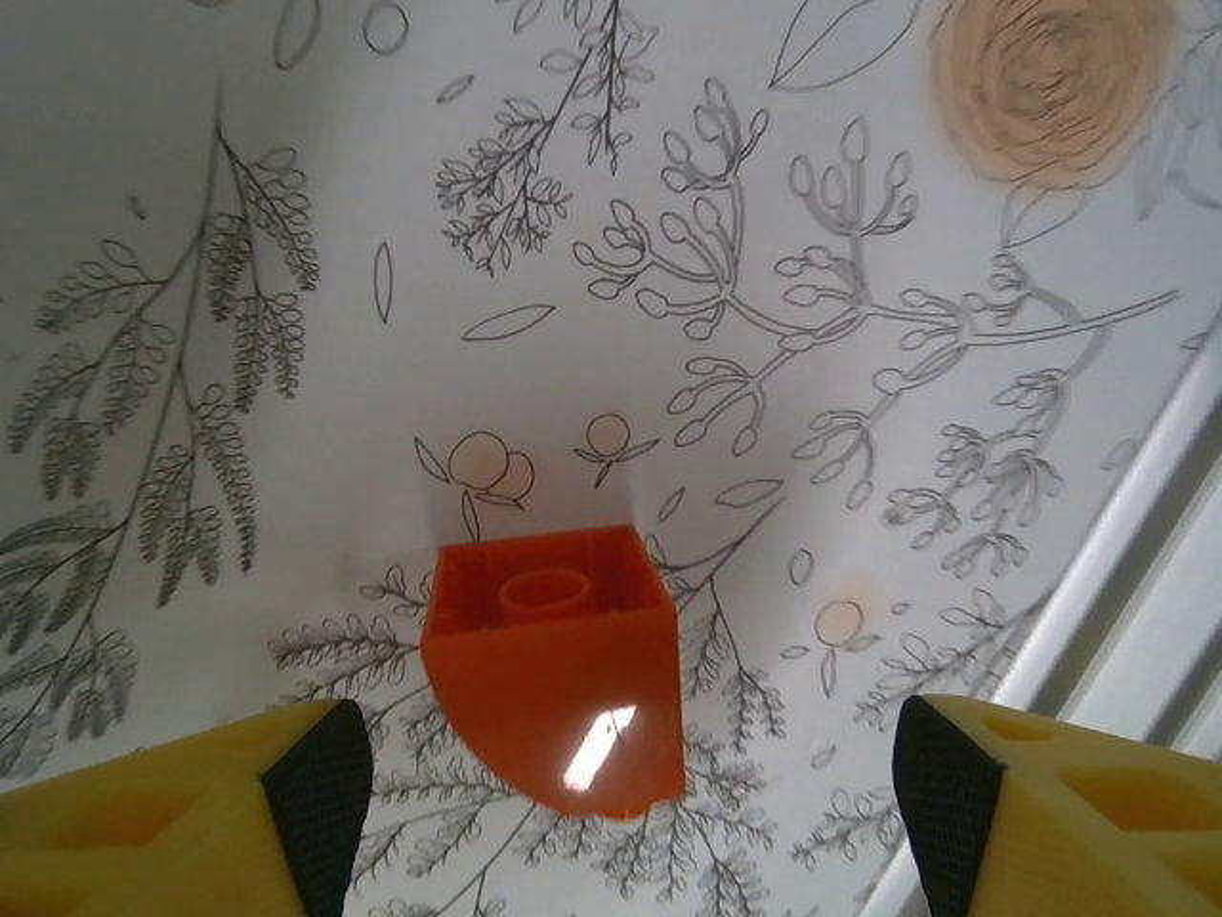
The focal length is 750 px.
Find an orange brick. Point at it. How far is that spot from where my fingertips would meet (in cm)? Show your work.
Where the fingertips would meet: pixel (631, 732), depth ~ 9.4 cm
Orange brick: pixel (558, 669), depth ~ 9.1 cm
Ahead = object depth - fingertip depth = 9.1 - 9.4 = -0.3 cm
Right of the fingertips ~ -0.9 cm
Down from the fingertips ~ -0.9 cm
Straight-line distance = sqrt(ahead**2 + right**2 + down**2) = sqrt((-0.3)**2 + (-0.9)**2 + (-0.9)**2) = 1.3 cm
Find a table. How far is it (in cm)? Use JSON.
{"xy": [858, 230], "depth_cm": 11.5}
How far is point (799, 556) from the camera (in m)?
0.13
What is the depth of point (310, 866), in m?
0.08
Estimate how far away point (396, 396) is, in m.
0.11
